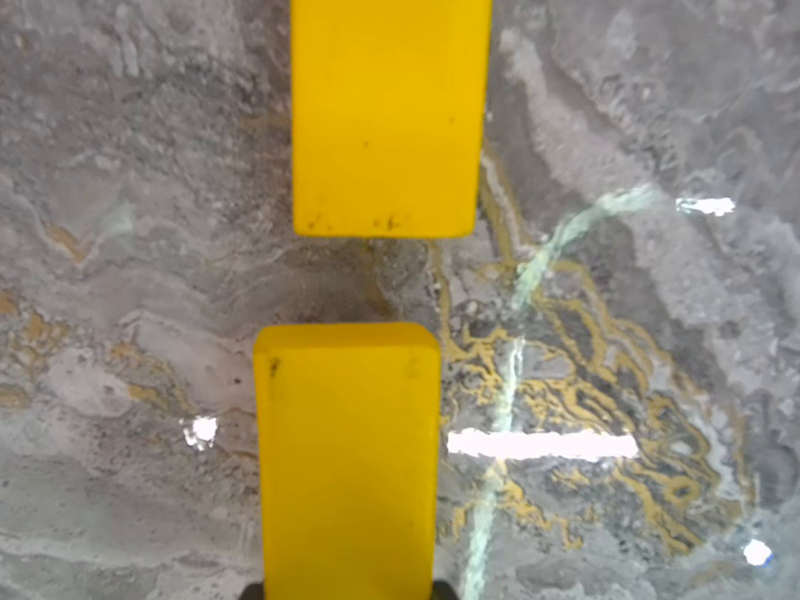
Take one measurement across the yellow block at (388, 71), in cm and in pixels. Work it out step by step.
True span: about 2.9 cm
Edges: (292, 71), (486, 71)
Span in pixels = 486 - 292 = 194 px
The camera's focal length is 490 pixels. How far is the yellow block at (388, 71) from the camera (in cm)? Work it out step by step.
Depth = focal length * true span / span in pixels = 490 * 2.9 / 194 = 7.3 cm
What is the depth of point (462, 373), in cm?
10.2
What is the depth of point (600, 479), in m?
0.11
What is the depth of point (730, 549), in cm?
11.5
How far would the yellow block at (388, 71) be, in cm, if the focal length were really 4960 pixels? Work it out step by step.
Depth = focal length * true span / span in pixels = 4960 * 2.9 / 194 = 74.1 cm
